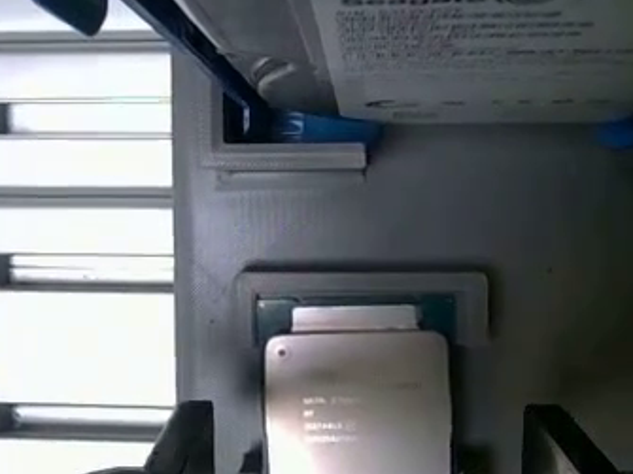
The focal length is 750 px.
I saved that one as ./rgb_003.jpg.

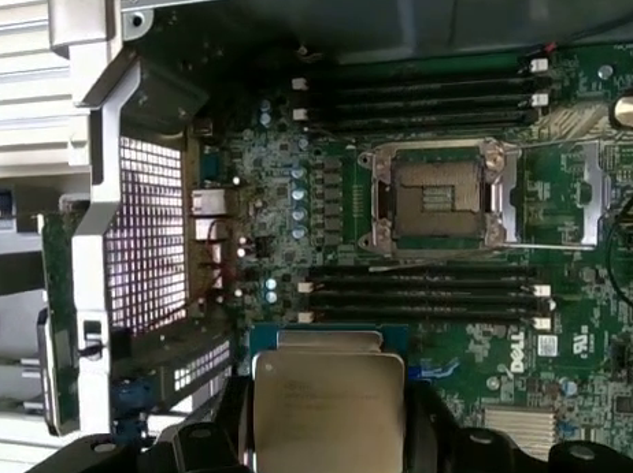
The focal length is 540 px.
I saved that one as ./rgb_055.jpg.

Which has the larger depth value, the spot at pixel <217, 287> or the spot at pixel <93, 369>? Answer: spot at pixel <217, 287>
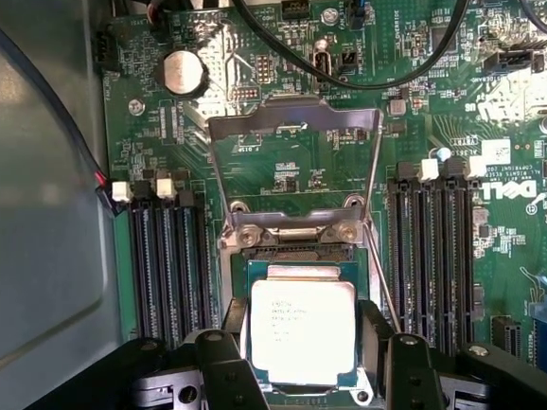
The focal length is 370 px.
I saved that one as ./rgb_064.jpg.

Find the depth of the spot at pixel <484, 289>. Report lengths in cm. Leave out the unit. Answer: 17.7
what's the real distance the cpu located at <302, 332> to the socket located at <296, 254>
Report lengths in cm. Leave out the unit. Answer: 4.2
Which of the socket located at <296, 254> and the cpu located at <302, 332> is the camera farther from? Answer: socket
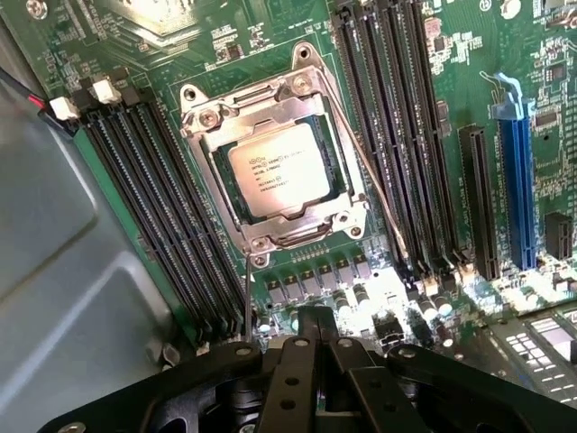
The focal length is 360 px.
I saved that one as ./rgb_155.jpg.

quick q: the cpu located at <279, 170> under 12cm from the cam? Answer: no
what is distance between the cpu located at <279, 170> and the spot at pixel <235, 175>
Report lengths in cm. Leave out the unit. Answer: 2.1
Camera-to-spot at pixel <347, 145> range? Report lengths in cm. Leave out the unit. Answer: 17.6
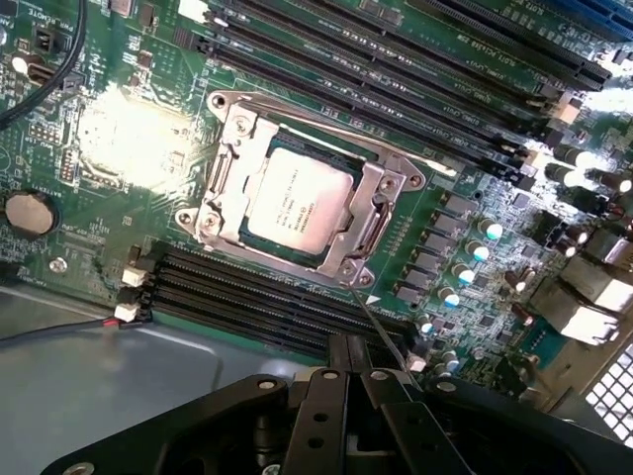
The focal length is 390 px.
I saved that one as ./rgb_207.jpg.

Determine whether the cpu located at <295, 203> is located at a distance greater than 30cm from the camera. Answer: no
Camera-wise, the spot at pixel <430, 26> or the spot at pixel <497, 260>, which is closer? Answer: spot at pixel <430, 26>
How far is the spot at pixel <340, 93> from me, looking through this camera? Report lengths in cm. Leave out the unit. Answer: 16.3
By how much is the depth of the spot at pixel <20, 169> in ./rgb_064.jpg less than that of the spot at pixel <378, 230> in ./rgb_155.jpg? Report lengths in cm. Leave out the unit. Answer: 7.2
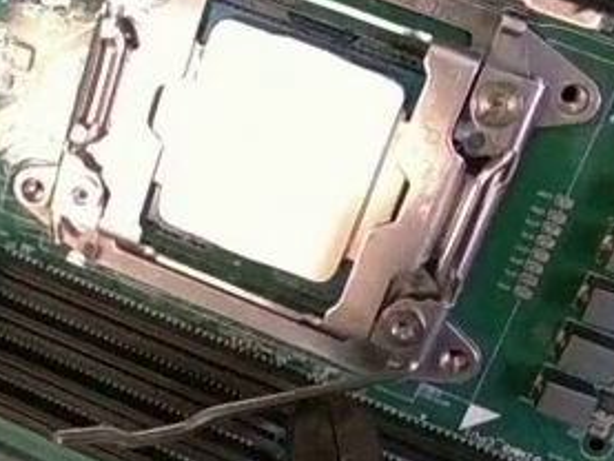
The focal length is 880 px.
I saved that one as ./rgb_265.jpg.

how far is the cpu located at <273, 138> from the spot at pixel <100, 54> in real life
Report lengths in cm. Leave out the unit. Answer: 3.8
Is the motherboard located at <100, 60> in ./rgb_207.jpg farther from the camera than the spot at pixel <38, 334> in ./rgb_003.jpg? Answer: no
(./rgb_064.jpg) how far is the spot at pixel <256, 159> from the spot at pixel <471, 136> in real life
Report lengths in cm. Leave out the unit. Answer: 10.1
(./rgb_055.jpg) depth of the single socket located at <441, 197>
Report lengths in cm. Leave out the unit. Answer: 35.6
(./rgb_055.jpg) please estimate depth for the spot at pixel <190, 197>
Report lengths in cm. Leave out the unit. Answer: 36.4
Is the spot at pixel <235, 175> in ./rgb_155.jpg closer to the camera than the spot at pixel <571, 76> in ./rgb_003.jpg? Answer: no
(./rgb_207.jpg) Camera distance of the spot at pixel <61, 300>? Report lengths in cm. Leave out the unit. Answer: 19.5
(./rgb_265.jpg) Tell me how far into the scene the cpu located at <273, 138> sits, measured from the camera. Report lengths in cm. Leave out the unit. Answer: 16.3
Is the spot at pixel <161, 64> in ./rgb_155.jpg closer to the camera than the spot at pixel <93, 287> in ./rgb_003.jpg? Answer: yes
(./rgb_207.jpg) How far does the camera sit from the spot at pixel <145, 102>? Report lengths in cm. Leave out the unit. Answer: 16.3
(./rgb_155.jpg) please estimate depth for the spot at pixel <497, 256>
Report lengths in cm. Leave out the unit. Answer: 19.6
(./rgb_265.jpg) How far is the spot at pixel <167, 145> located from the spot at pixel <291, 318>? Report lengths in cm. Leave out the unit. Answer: 4.2
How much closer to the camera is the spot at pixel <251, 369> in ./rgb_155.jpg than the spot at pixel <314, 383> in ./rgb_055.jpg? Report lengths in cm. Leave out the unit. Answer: 3.6
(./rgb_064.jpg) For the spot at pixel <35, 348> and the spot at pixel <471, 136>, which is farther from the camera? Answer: spot at pixel <471, 136>
